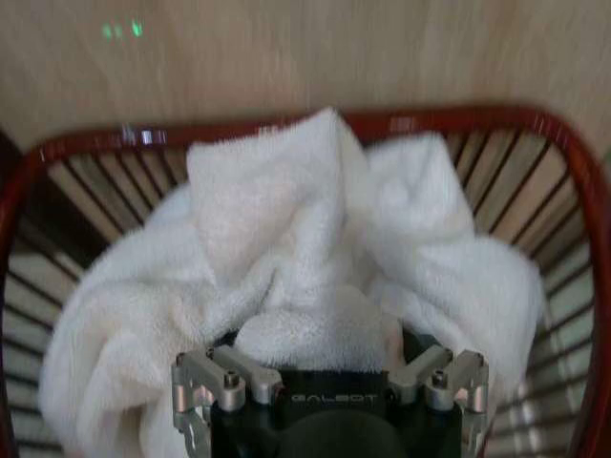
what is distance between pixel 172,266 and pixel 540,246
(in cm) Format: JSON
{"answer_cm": 30.2}

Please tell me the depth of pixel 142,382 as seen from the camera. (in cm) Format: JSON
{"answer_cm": 18.9}

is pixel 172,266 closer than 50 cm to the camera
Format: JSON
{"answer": true}

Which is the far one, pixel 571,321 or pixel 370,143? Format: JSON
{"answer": "pixel 571,321"}

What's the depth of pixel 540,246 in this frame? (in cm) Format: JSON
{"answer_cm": 27.0}

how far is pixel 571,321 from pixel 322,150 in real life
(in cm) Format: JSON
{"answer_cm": 24.3}

